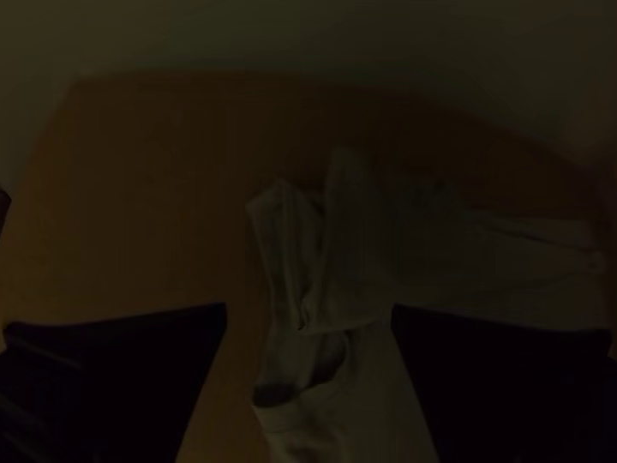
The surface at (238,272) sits twenty-four centimetres from the camera.
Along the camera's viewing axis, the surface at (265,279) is twenty-five centimetres out.
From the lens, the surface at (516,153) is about forty-nine centimetres away.
